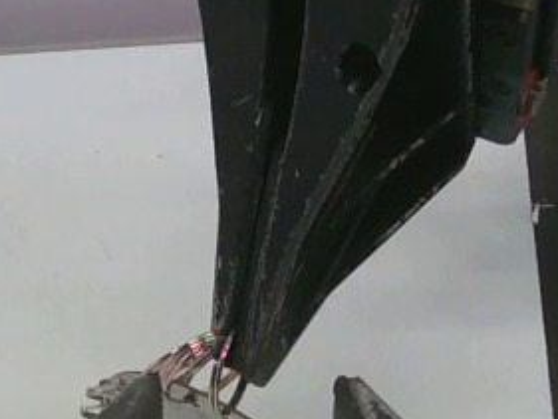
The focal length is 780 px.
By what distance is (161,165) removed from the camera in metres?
0.629

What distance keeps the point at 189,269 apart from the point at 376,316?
138 mm

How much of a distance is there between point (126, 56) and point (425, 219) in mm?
344

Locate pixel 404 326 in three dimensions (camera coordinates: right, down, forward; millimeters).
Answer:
(80, 76, 495)

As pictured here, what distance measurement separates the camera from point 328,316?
0.507 meters

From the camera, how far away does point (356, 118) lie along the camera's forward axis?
144 millimetres

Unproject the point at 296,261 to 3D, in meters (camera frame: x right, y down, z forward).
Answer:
(0.004, 0.011, 0.162)

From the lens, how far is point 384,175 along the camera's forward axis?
0.588 feet

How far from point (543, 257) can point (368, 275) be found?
11.8 centimetres

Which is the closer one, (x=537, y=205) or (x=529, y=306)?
(x=529, y=306)

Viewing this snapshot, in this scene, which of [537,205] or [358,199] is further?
[537,205]

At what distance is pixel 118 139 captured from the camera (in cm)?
65.8

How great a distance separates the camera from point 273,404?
0.467 metres

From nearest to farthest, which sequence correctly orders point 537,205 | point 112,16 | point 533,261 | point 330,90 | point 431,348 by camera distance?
point 330,90, point 431,348, point 533,261, point 537,205, point 112,16

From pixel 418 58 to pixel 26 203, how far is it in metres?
0.516

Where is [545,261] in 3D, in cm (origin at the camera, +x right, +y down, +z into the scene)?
(17.8, 3.5, 52.4)

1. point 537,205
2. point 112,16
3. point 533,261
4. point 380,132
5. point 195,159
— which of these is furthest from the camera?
point 112,16

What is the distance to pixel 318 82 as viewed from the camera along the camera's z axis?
144mm

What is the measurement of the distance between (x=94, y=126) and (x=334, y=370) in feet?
1.068

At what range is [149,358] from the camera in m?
0.501

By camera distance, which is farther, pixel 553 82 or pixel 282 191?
pixel 553 82

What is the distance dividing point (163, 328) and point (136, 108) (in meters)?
0.242

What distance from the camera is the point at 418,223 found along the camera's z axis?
1.817 ft
